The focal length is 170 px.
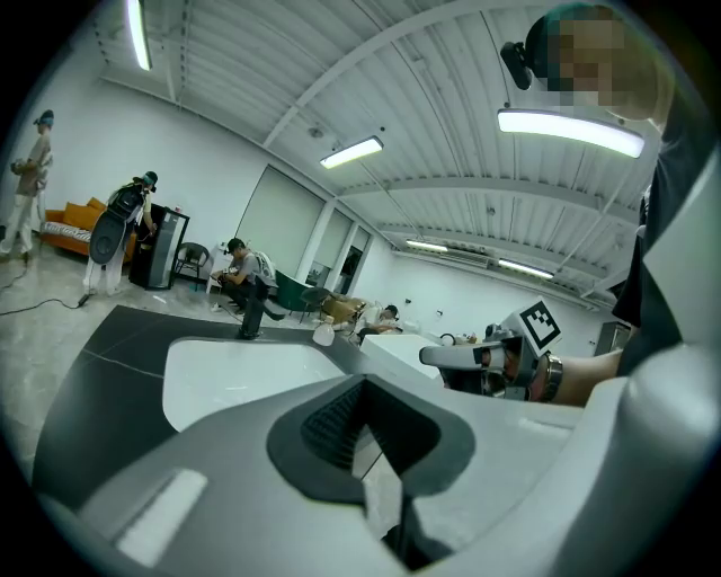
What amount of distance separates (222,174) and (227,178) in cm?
11.4

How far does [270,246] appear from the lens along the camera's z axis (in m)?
3.185

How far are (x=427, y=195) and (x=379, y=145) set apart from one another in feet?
4.635

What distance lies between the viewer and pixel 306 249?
3713 mm

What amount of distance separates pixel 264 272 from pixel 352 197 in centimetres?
260.7

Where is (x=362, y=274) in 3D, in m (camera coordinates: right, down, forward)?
(0.005, -0.445, 4.623)

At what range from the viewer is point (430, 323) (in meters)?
4.504

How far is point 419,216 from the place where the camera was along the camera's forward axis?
346.1cm

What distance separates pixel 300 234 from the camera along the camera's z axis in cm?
356.1

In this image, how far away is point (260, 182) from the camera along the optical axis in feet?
8.656

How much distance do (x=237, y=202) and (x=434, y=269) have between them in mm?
4960

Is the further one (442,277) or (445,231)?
(442,277)

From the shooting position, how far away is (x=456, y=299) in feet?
13.837

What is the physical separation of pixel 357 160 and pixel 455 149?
1316 millimetres

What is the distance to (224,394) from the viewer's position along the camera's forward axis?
0.911ft

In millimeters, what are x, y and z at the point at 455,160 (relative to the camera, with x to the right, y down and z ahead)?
(1143, -1592, 1622)

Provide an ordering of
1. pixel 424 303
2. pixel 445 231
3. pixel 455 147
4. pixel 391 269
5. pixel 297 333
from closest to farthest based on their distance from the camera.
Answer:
pixel 297 333 < pixel 455 147 < pixel 445 231 < pixel 424 303 < pixel 391 269

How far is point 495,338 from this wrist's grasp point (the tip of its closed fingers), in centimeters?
20.3

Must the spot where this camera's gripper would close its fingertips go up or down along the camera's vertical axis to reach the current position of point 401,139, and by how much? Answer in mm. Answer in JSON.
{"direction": "up", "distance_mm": 1920}

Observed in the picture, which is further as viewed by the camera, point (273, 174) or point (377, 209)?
point (377, 209)

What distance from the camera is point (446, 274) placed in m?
4.460

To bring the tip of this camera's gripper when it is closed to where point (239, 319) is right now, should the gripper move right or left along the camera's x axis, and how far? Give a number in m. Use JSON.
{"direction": "left", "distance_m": 1.592}

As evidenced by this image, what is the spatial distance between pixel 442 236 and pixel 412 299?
6.671 ft

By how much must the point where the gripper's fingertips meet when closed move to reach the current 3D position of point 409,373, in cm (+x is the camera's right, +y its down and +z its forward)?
(36.6, 60.1, 112.7)

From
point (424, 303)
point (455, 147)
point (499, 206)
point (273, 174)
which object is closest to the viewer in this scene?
point (455, 147)

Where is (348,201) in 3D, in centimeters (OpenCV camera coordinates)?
(-31.6, -212.6, 375.1)

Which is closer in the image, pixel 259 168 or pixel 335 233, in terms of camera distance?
pixel 259 168
